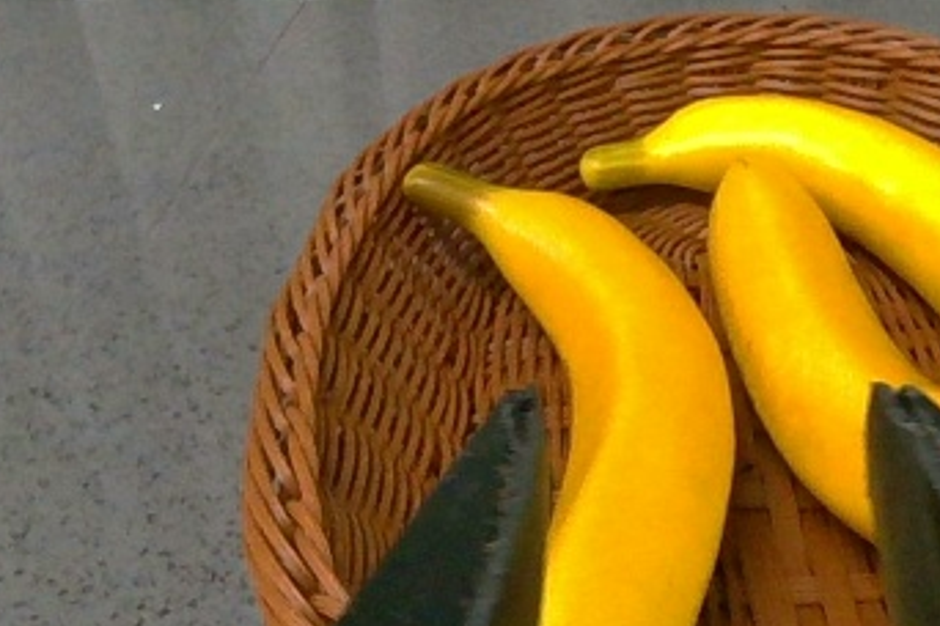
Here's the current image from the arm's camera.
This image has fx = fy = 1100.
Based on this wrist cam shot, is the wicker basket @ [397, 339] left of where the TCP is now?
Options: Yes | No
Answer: Yes
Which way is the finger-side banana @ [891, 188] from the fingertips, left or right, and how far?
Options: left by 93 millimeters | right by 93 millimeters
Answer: right by 93 millimeters
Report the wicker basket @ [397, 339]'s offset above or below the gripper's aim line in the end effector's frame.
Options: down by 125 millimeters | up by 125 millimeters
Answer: down by 125 millimeters
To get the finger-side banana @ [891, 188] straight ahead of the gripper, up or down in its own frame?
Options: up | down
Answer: down
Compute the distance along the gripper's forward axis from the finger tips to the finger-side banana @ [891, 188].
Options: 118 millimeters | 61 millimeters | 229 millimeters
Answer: 229 millimeters
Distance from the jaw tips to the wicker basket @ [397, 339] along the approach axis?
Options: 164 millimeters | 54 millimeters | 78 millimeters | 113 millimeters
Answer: 164 millimeters
